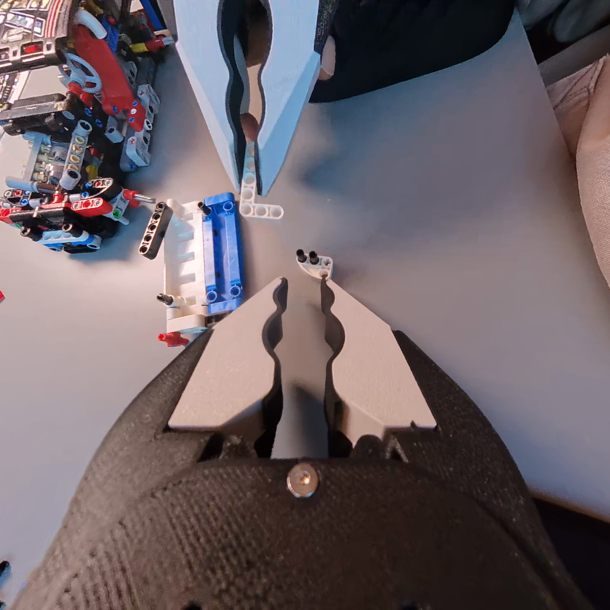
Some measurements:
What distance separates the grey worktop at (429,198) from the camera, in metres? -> 0.171 m
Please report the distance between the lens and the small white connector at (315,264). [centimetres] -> 15.9 cm
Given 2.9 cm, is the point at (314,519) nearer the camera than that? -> No
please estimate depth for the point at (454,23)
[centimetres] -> 18.1 cm
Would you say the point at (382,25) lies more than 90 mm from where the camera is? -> Yes
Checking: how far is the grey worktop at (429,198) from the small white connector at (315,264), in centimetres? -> 9.0 cm
